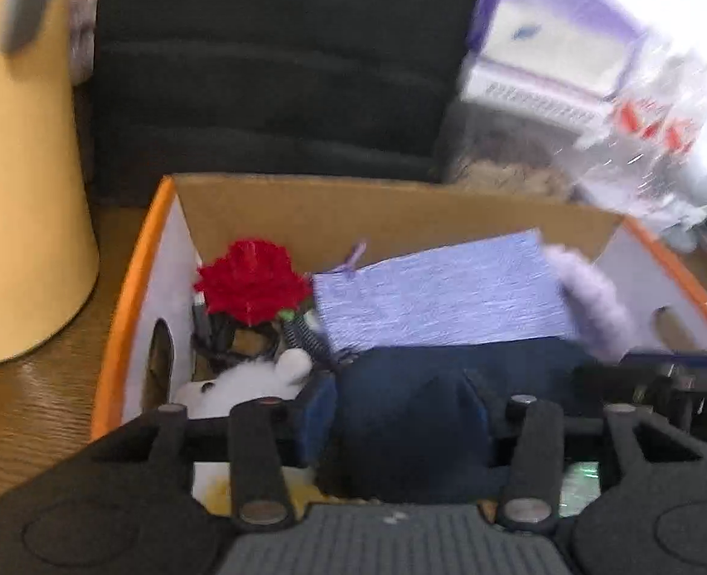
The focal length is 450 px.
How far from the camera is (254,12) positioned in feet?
0.763

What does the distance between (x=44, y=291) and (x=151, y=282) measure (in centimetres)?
7.8

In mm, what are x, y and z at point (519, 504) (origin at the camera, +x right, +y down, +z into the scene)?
(25, 34, 60)

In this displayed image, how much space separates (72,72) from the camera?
0.241 meters

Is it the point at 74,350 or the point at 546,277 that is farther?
the point at 546,277

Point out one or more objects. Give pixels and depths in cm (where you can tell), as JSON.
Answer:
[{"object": "red flower", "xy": [252, 280], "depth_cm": 22.9}, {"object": "open box", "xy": [125, 314], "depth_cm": 15.8}, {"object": "table", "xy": [8, 410]}]

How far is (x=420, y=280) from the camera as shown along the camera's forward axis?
25.2 cm

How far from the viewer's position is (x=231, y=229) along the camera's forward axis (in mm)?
256

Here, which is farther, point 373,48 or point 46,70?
point 373,48

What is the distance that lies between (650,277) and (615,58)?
157 mm

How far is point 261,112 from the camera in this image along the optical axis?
0.905 feet

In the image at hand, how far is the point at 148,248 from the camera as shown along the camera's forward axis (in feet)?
0.615

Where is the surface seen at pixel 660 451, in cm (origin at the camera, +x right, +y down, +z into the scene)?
(6.1, 3.4, 7.2)

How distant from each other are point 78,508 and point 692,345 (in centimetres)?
31.9

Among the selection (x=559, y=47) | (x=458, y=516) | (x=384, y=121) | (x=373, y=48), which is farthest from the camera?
(x=384, y=121)

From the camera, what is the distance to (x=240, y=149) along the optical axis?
0.955 feet

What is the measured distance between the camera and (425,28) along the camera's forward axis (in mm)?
241

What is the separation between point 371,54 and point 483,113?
0.269 feet
